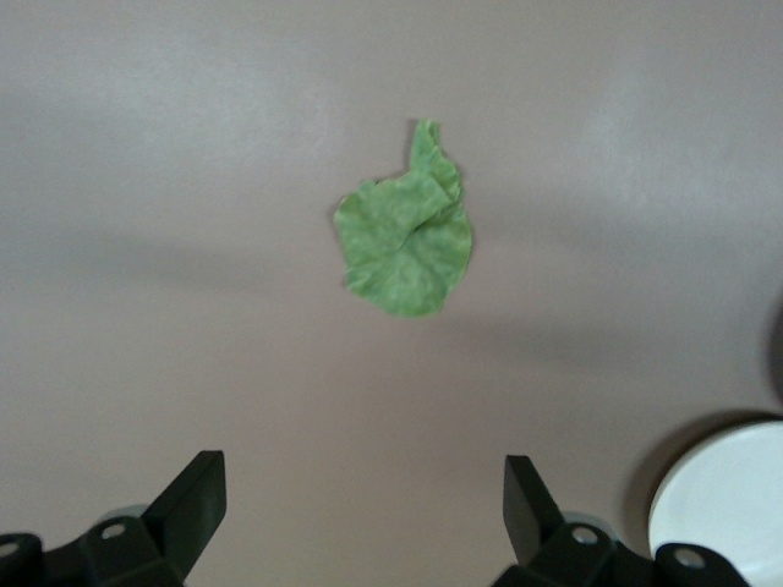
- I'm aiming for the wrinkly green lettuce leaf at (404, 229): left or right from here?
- right
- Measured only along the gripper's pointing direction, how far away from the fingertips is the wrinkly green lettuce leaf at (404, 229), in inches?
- Around 8.3 in to go.
